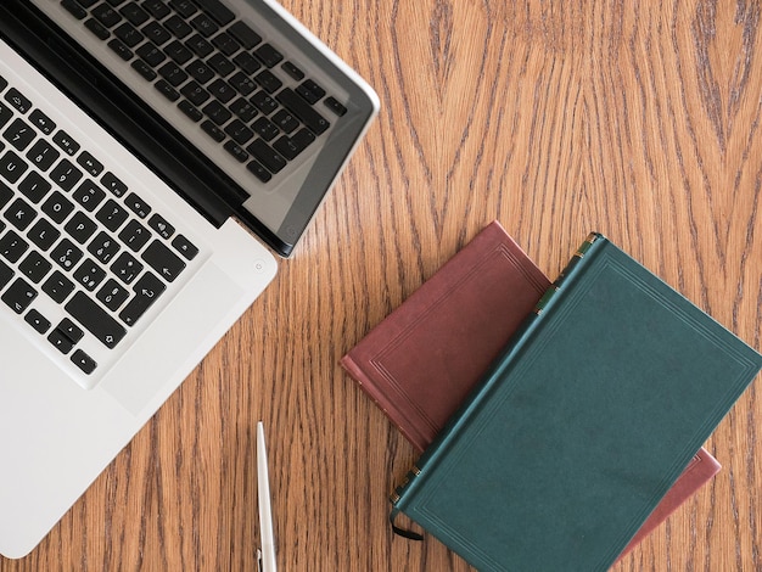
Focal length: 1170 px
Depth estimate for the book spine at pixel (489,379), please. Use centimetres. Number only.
73.4
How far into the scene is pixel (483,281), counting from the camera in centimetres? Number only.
76.5
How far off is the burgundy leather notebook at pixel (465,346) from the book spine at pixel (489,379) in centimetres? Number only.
3.6
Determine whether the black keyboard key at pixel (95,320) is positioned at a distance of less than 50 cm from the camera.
No
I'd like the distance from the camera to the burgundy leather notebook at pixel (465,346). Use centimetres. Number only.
76.1
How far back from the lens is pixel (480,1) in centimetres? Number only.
81.0
